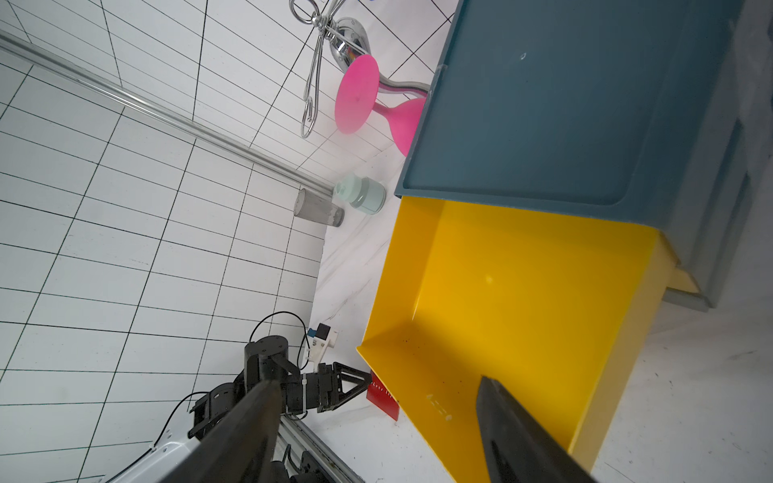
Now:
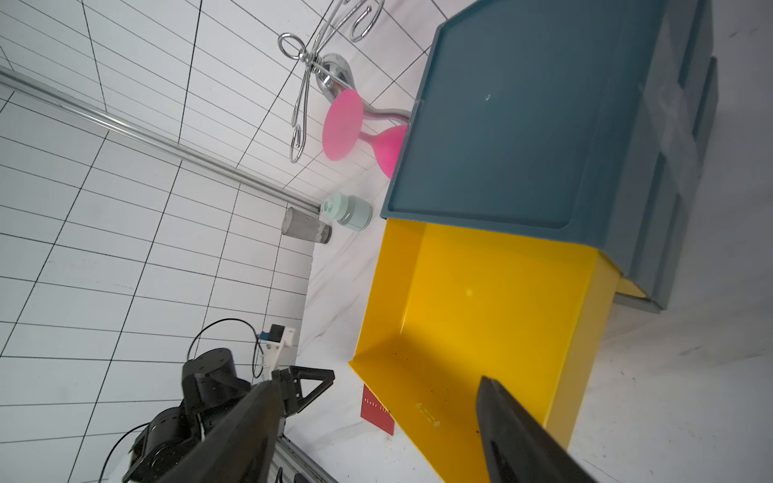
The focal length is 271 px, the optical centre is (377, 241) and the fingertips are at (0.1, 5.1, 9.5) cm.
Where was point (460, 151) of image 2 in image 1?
[488, 119]
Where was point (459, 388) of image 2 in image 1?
[472, 382]
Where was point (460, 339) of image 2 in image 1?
[477, 329]
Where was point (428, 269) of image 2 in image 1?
[445, 253]
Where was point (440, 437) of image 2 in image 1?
[451, 431]
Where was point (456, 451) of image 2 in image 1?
[469, 448]
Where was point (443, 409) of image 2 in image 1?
[456, 403]
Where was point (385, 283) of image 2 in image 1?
[397, 266]
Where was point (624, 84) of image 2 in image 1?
[706, 28]
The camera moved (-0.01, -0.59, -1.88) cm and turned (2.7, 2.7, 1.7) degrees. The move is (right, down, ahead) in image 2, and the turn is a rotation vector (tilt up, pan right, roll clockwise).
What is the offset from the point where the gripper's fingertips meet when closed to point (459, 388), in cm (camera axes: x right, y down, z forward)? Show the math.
Match in image 1: (472, 382)
Lens distortion: small
With the camera's turn undone = (472, 382) rotated by (-2.7, -2.7, -1.7) degrees = (464, 393)
Parallax in x = 464 - 459 = 5 px, too small to triangulate
Depth by eye ≈ 25.2 cm
Right of the camera ≈ 7.6 cm
Down from the camera ≈ 12.8 cm
Offset = (right, down, depth) - fingertips = (7.6, 12.8, 25.2) - (0.1, 5.1, 9.5) = (7.5, 7.7, 15.7) cm
Between the fingers? no
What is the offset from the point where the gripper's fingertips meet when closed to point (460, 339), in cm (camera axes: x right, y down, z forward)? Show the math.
Match in image 1: (477, 329)
Lens distortion: small
With the camera's turn undone = (477, 329) rotated by (-2.7, -2.7, -1.7) degrees = (467, 339)
Parallax in x = 467 - 460 = 7 px, too small to triangulate
Depth by eye ≈ 25.9 cm
Right of the camera ≈ 8.0 cm
Down from the camera ≈ 8.8 cm
Offset = (right, down, depth) - fingertips = (8.0, 8.8, 25.9) - (0.1, 5.1, 9.5) = (7.9, 3.7, 16.4) cm
Between the fingers? no
